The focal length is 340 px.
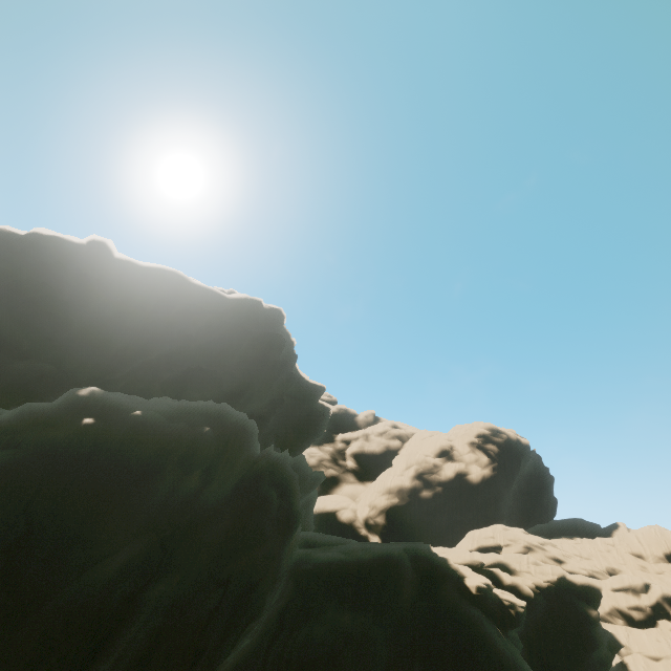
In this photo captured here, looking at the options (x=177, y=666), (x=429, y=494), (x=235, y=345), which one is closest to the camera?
(x=177, y=666)

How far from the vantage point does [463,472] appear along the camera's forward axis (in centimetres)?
7300

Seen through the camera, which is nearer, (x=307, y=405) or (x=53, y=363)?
(x=53, y=363)

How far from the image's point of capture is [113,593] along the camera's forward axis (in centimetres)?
1198

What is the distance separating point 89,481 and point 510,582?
26226 millimetres

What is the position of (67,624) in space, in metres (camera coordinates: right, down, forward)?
(-8.68, 9.36, 10.87)

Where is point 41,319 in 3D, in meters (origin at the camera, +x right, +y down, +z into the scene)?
(-25.05, -1.38, 28.58)

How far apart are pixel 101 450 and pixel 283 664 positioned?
1207cm

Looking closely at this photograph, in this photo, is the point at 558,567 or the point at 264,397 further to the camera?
the point at 264,397

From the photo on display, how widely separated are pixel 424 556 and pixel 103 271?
122 feet

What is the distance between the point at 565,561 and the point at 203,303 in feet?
195

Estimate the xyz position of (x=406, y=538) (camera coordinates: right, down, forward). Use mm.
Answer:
(14291, 40968, 67750)

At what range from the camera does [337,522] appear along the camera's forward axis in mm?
69812

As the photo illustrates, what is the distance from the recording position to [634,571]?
47.1 m

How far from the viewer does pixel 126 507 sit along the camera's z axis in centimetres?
1192

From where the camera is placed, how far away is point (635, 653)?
34250mm

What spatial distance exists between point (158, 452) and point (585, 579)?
3397 centimetres

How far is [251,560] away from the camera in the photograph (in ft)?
45.2

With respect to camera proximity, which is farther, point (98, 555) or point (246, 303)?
point (246, 303)

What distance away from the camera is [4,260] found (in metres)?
29.3

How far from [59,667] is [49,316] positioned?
89.4 feet

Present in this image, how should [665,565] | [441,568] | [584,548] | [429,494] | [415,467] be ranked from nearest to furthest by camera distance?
1. [441,568]
2. [665,565]
3. [584,548]
4. [429,494]
5. [415,467]

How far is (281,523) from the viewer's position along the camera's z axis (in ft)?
52.5
